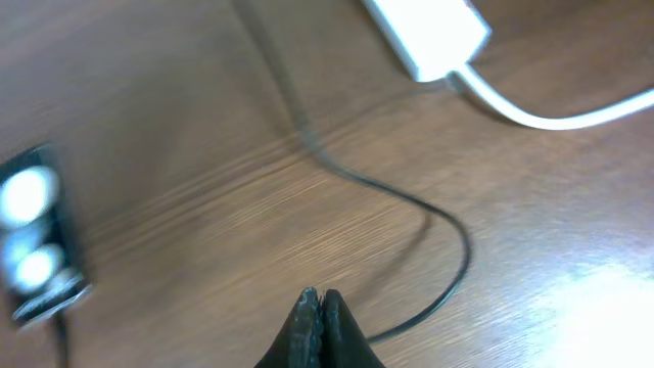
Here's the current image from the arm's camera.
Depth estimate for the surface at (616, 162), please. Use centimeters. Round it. roughly 26 cm
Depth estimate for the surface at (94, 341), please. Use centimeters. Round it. roughly 28 cm
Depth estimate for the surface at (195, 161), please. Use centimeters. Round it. roughly 31 cm
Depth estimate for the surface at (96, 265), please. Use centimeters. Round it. roughly 30 cm
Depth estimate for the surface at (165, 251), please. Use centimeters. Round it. roughly 29 cm
